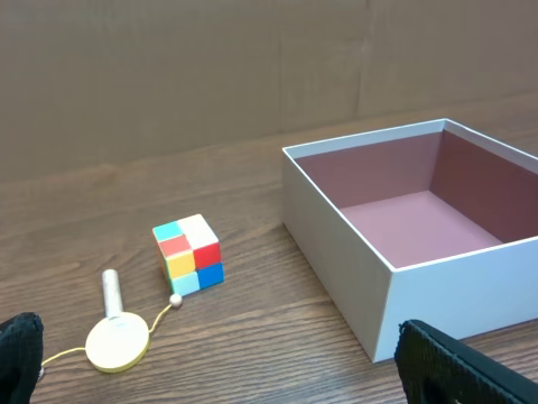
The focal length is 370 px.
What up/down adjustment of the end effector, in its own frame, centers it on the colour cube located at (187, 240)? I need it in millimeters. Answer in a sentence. It's 100mm down in the gripper's frame.
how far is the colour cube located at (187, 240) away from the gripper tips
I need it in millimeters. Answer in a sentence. Distance is 231mm.
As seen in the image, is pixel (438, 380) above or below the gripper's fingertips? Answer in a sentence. In the image, pixel (438, 380) is below the gripper's fingertips.
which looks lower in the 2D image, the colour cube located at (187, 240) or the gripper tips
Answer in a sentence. In the 2D image, the gripper tips appear lower than the colour cube located at (187, 240).
